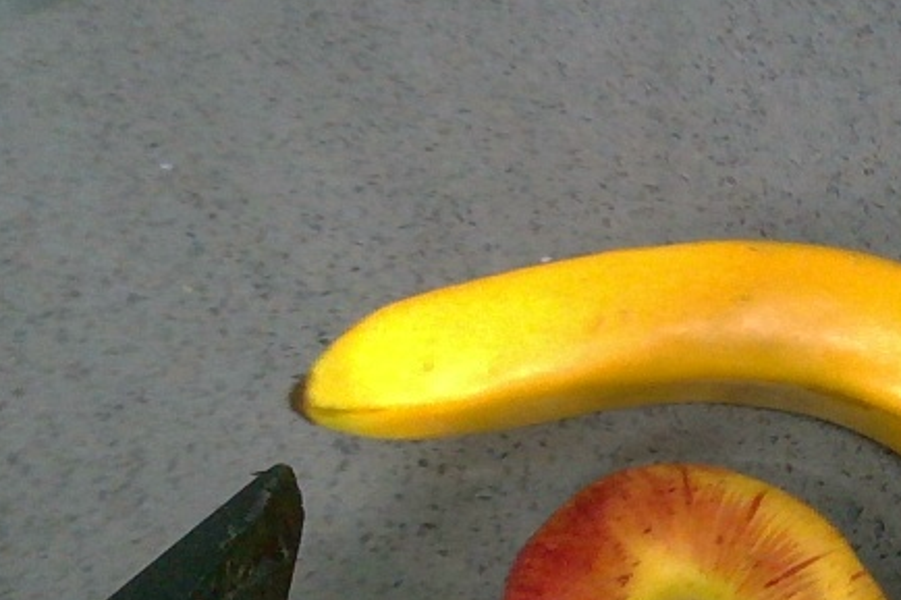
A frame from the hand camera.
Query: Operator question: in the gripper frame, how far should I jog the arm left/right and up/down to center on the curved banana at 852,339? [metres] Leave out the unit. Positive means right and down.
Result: 0.054, 0.025
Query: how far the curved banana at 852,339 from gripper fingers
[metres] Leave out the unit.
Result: 0.092
